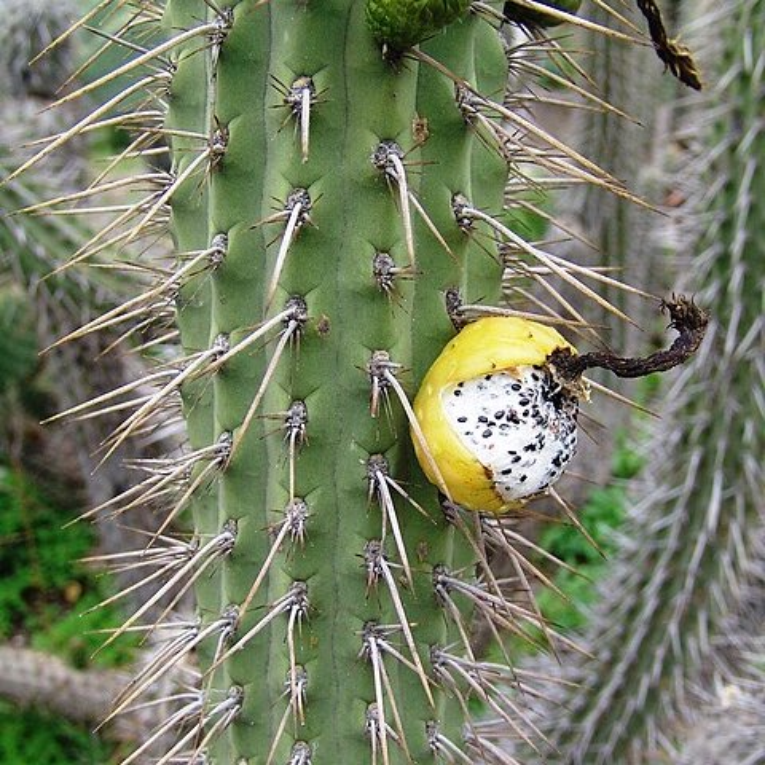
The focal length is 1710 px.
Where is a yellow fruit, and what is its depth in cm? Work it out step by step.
Pixel: (496, 415)
Edge pixels: (482, 510), (512, 317)
Size in the image = √((512 − 482)² + (510 − 317)²) = 195 px
True size ≈ 4.6 cm
Distance from the camera = focal length × true size / size in the image = 1710 × 4.6 / 195 = 40.3 cm
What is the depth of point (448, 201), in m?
0.418
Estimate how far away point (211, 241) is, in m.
0.422
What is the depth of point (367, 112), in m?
0.402
